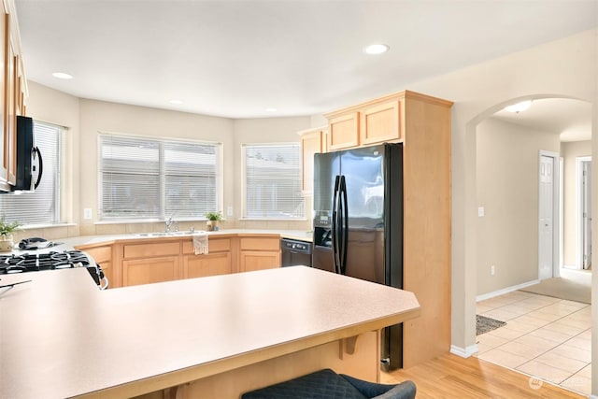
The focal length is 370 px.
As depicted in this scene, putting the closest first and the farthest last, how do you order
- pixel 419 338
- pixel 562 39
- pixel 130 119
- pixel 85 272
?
1. pixel 85 272
2. pixel 562 39
3. pixel 419 338
4. pixel 130 119

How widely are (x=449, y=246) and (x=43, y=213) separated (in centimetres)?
407

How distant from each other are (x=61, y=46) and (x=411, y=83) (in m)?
2.99

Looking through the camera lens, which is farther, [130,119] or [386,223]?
[130,119]

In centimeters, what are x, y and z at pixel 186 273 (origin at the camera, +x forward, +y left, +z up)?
(428, 132, -86)

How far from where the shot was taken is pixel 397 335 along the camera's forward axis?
9.62ft

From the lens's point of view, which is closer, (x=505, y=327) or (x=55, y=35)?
(x=55, y=35)

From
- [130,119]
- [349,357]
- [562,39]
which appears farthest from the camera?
[130,119]

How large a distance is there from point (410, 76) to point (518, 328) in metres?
2.79

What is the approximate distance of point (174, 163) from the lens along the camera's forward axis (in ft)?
15.9

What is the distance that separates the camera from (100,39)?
261cm

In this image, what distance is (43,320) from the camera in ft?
3.91

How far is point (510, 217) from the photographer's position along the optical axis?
5.17 metres

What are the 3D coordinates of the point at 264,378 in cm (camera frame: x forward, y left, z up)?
(127, 12, -62)

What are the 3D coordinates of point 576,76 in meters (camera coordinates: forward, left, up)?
(2.47, -1.88, 0.83)

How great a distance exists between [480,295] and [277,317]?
14.5 ft

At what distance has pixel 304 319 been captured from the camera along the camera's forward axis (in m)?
1.19

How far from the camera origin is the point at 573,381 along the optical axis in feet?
8.84

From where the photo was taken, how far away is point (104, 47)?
274cm

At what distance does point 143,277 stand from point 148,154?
1589mm

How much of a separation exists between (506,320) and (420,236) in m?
1.94

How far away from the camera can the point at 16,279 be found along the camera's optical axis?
6.21ft
